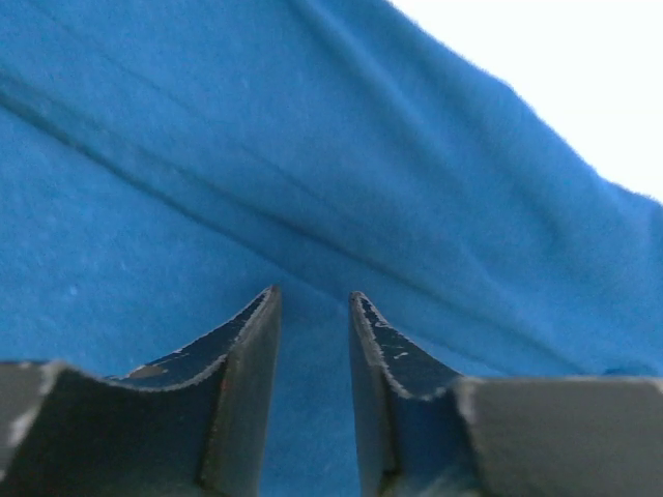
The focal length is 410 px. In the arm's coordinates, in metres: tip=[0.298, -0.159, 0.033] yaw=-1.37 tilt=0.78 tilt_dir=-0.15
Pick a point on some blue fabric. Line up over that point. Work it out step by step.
Blue fabric: pixel (203, 152)
Going straight down, the gripper lands at: (301, 287)
Gap right in the picture ≈ -0.036 m
Gap up in the picture ≈ 0.052 m
Picture right, in the arm's axes = (cos(yaw), sin(yaw)) = (cos(-1.37), sin(-1.37)) = (0.199, -0.980)
Picture up, in the arm's axes = (-sin(yaw), cos(yaw)) = (0.980, 0.199)
Move = gap right · picture right + gap up · picture up = -0.036 · (0.199, -0.980) + 0.052 · (0.980, 0.199) = (0.044, 0.046) m
Goal = tip + move = (0.298, -0.159) + (0.044, 0.046) = (0.342, -0.113) m
Distance to move = √(0.044² + 0.046²) = 0.064 m
Already lined up (within 0.02 m)? 0.064 ≥ 0.02, so no
